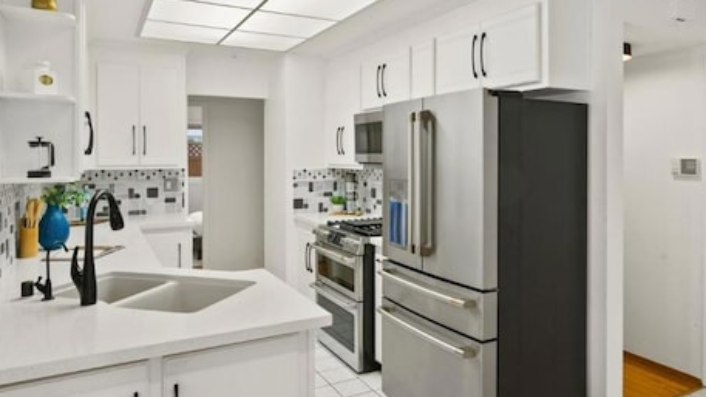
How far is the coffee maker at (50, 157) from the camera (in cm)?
228.1
